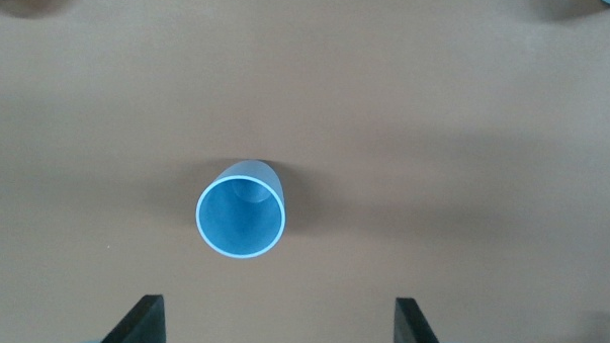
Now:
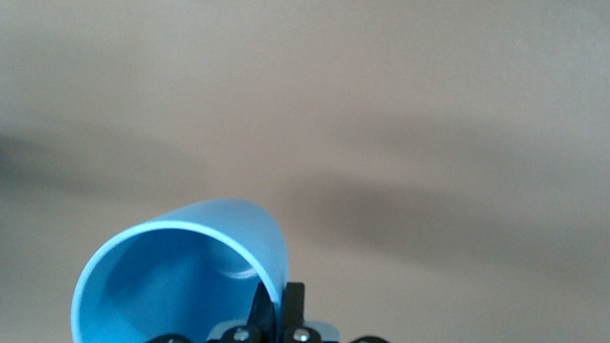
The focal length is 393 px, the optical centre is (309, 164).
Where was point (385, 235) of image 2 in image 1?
[288, 209]
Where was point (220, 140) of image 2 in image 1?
[126, 140]
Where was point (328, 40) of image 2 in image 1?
[205, 41]
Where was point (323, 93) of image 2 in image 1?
[209, 88]
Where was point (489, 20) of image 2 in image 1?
[339, 8]
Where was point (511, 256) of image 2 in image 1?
[402, 214]
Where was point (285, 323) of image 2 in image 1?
on the gripper
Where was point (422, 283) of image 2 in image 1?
[329, 250]
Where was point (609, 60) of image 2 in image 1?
[446, 30]
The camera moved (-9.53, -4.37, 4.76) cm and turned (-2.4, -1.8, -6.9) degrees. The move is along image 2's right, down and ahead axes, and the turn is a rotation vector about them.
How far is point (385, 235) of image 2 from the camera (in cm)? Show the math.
Same point in image 1: (288, 209)
Lens distortion: small
With the camera's turn undone = (288, 209) rotated by (2.4, 1.8, 6.9) degrees = (296, 190)
Shift in x = 296 - 385 = -89 px
Pixels from centre = 296 - 309 = -13 px
Depth = (focal length · move right - pixels from centre · move ahead) / shift = (393 · (-9.53) - (-13) · 4.76) / (-89) = (-3745.29 - (-61.88)) / (-89) = -3683.41 / (-89) = 41.4 cm
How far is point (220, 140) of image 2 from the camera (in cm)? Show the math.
Same point in image 1: (126, 140)
Lens distortion: small
With the camera's turn undone = (126, 140) rotated by (2.4, 1.8, 6.9) degrees = (145, 103)
Shift in x = 145 - 220 = -75 px
Pixels from centre = 145 - 309 = -164 px
Depth = (focal length · move right - pixels from centre · move ahead) / shift = (393 · (-9.53) - (-164) · 4.76) / (-75) = (-3745.29 - (-780.64)) / (-75) = -2964.65 / (-75) = 39.5 cm
